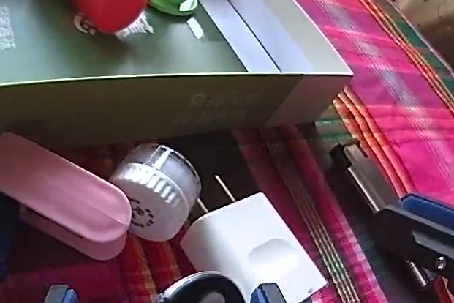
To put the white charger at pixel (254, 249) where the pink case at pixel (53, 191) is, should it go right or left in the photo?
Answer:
Left.
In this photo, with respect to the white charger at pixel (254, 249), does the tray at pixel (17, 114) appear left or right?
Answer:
Left.
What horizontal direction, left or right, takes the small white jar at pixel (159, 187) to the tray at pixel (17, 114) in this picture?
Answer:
Left.
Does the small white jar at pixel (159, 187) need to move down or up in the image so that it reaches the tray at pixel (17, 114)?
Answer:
Up.
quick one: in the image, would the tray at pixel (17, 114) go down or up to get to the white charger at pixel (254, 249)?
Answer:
Down.
